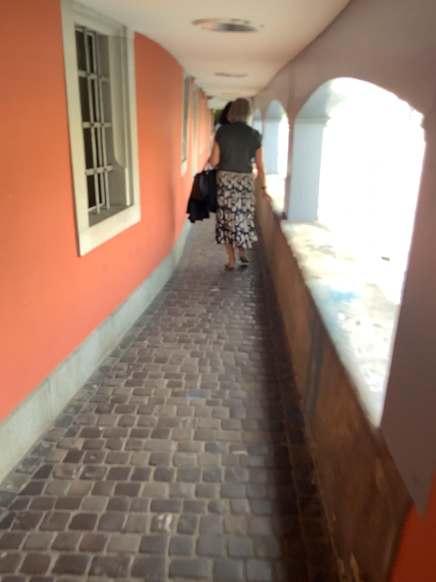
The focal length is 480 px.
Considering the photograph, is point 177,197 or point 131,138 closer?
point 131,138

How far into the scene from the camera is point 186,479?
2.06 meters

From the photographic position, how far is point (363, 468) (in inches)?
57.2

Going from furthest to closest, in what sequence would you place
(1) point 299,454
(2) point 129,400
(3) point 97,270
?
(3) point 97,270, (2) point 129,400, (1) point 299,454

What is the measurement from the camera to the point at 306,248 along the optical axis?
3.41m

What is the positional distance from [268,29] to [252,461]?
7.87 ft

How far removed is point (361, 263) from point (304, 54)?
1489 millimetres

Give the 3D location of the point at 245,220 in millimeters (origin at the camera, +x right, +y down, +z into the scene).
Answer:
(272, -618, 4629)

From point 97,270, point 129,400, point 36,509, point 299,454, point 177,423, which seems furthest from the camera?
point 97,270

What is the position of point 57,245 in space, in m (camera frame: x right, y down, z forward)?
(-0.78, -0.19, 2.33)

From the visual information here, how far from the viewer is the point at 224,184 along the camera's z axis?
15.0 ft

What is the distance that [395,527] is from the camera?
47.0 inches

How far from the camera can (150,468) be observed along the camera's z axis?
2.12 meters

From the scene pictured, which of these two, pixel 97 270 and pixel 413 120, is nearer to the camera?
pixel 413 120

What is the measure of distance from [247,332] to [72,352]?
134 cm

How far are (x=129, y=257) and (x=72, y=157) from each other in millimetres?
1082

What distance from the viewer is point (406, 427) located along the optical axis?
3.84 ft

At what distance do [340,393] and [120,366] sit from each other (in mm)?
1537

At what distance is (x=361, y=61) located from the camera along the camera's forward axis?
72.1 inches

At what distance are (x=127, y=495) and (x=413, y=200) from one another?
5.16 ft

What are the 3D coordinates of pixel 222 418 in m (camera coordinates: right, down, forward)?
(0.03, 0.69, 2.48)

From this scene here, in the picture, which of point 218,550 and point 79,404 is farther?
point 79,404

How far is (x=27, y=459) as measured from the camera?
2143mm
